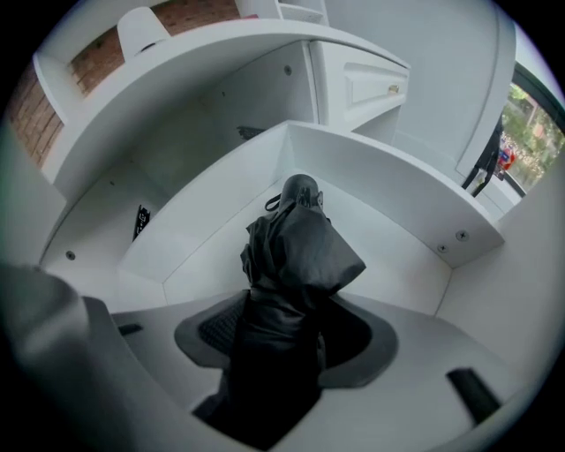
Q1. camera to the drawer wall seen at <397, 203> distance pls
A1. 11.6 cm

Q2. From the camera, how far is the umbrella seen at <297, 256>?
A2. 8.7 cm

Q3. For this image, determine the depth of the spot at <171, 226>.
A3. 13.0 cm

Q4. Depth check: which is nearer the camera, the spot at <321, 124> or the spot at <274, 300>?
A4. The spot at <274, 300>

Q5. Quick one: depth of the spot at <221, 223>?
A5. 17.1 cm

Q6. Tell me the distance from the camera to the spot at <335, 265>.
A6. 9.0 cm

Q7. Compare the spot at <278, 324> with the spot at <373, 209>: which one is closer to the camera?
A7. The spot at <278, 324>

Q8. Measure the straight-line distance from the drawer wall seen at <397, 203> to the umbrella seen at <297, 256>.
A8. 12.3 cm

